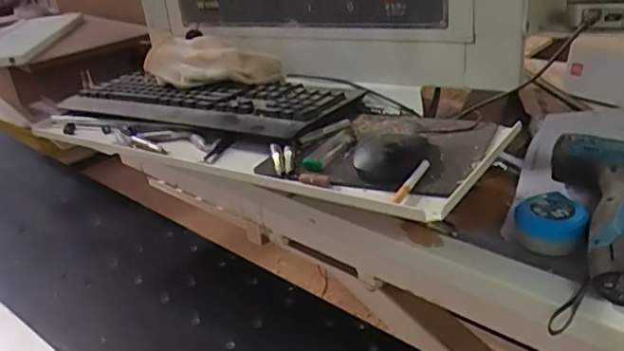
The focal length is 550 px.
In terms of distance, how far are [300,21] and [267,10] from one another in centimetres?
11.4

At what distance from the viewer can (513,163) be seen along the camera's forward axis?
0.702m

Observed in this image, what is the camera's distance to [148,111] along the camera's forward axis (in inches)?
30.26

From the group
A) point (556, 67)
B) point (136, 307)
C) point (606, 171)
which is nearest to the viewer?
point (606, 171)

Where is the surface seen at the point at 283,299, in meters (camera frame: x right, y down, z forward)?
(-0.039, 0.165, 0.740)

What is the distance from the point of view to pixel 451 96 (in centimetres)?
92.8

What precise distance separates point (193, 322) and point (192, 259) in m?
0.152

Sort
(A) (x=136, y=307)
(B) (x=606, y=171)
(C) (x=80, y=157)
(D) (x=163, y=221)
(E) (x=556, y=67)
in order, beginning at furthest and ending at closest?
(C) (x=80, y=157) > (D) (x=163, y=221) > (E) (x=556, y=67) > (A) (x=136, y=307) > (B) (x=606, y=171)

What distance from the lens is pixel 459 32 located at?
2.026 ft

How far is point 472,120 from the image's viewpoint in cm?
61.4

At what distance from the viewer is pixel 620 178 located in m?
0.540

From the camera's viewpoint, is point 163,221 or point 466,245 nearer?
point 466,245

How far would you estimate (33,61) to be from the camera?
1.121 meters

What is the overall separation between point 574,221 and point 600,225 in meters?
0.026

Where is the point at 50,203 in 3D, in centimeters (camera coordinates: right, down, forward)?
(-60.1, 6.4, 127.3)

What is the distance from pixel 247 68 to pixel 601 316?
51.8 centimetres

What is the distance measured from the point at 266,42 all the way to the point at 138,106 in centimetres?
20.7

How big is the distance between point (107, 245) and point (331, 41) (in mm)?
525

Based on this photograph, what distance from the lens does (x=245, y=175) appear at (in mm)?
580

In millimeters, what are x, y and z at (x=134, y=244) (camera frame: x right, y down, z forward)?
(-292, 113, 909)

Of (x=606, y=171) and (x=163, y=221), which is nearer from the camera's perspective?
(x=606, y=171)

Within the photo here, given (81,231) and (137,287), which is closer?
(137,287)

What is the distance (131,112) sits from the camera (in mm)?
821
